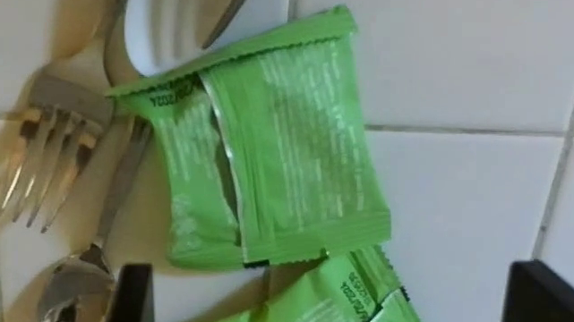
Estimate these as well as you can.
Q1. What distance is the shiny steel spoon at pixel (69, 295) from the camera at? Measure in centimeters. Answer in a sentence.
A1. The depth of the shiny steel spoon at pixel (69, 295) is 24.7 centimetres.

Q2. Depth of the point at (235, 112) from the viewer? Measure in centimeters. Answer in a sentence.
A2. Measured from the camera, the point at (235, 112) is 21.4 centimetres away.

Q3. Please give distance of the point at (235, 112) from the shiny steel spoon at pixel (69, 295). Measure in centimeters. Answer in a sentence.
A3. Taking depth into account, the point at (235, 112) and the shiny steel spoon at pixel (69, 295) are 10.2 centimetres apart.

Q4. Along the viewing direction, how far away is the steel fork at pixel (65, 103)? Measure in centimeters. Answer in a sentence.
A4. The steel fork at pixel (65, 103) lies at roughly 22.8 centimetres from the camera.

